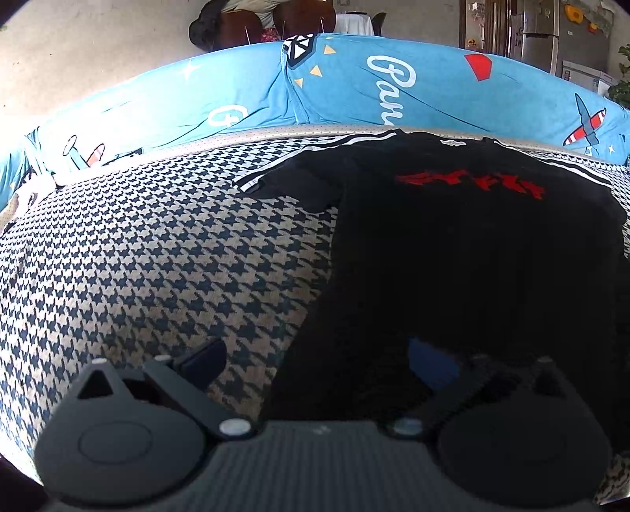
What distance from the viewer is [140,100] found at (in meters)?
0.414

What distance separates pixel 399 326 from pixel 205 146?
43.5 centimetres

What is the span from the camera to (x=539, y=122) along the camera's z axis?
40.2 cm

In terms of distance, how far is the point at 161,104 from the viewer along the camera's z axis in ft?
1.383

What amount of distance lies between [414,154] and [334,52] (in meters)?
0.236

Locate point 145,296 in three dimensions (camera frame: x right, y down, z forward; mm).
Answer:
(-154, 21, 223)

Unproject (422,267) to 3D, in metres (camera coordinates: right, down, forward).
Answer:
(0.072, -0.003, 0.203)

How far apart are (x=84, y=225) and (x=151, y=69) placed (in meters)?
1.320

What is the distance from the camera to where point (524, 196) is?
11.14 inches

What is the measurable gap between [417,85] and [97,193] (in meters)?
0.575

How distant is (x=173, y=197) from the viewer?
33.6 centimetres

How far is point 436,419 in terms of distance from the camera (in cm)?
6.2

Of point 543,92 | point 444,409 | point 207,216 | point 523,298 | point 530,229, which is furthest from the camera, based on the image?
point 543,92

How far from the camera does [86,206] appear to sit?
356 millimetres

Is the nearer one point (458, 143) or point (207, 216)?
point (207, 216)

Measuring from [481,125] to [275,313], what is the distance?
1.595 ft

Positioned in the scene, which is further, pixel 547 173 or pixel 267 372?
pixel 547 173

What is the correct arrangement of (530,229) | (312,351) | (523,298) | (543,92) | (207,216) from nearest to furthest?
(312,351)
(523,298)
(530,229)
(207,216)
(543,92)

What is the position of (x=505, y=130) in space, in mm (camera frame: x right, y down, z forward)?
(342, -263, 421)

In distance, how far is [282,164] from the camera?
31.5 cm

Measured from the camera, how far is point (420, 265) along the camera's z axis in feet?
0.668

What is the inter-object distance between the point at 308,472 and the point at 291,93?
1.633 feet

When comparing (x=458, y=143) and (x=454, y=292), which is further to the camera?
(x=458, y=143)
